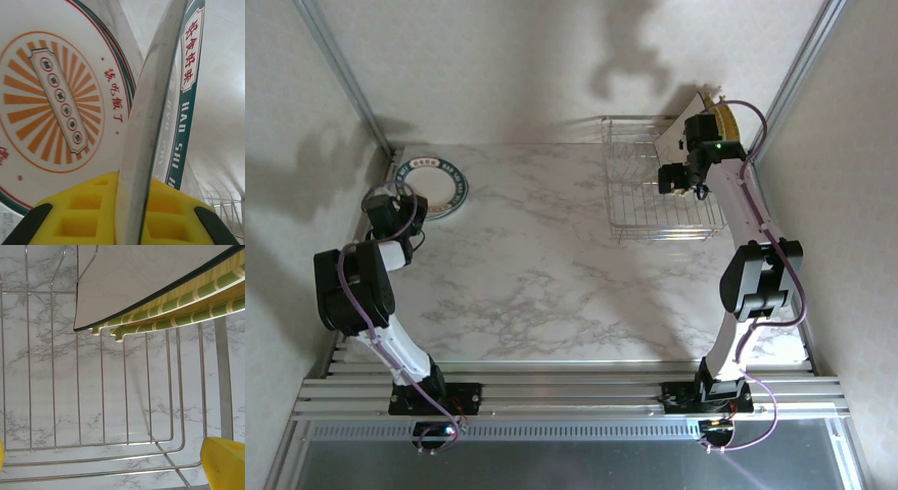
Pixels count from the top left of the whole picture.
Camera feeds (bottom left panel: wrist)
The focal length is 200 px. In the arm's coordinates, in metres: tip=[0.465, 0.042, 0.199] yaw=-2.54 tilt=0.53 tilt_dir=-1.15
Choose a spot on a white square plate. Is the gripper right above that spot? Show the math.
White square plate: pixel (141, 280)
Going straight down, the gripper lands at: (89, 407)
Gap right in the picture ≈ 0.036 m
Gap up in the picture ≈ 0.111 m
Picture right, in the arm's axes = (cos(yaw), sin(yaw)) = (cos(-2.54), sin(-2.54)) = (-0.824, -0.566)
Picture up, in the arm's axes = (-sin(yaw), cos(yaw)) = (0.566, -0.824)
Move = gap right * picture right + gap up * picture up = 0.036 * (-0.824, -0.566) + 0.111 * (0.566, -0.824) = (0.033, -0.112) m
Goal = tip + move = (0.465, 0.042) + (0.033, -0.112) = (0.498, -0.070) m
Length of the move = sqrt(0.033^2 + (-0.112)^2) = 0.117 m
Lined up (within 0.02 m)? 0.117 >= 0.02, so no
